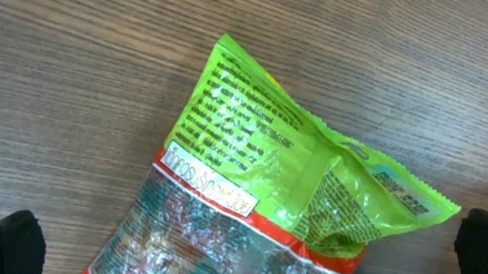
Measured from the fingertips, the green packet at (x=270, y=195) is ten centimetres away.
